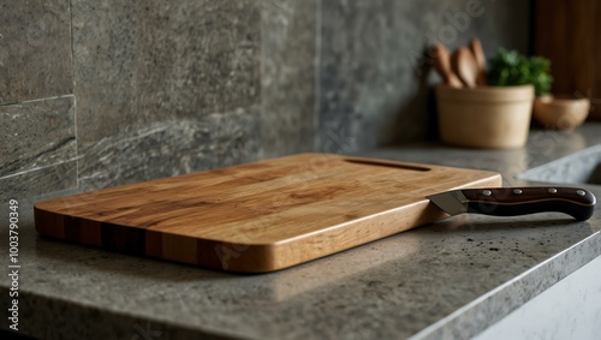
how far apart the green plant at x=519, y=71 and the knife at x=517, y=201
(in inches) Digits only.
28.8
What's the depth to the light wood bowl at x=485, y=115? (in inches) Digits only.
82.7
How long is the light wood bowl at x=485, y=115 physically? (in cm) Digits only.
13.4
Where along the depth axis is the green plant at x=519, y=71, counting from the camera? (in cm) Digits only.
223.0
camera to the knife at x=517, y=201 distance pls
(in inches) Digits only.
60.3
